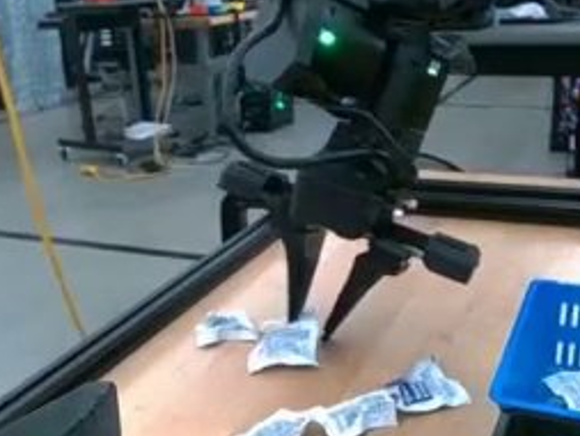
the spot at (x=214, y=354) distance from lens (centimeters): 52
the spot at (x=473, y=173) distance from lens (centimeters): 87
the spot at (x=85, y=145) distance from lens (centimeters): 380
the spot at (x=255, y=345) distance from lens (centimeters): 53
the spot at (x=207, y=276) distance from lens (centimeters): 64
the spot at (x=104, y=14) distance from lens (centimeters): 384
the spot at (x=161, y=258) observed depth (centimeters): 254
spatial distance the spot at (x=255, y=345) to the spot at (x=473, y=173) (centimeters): 43
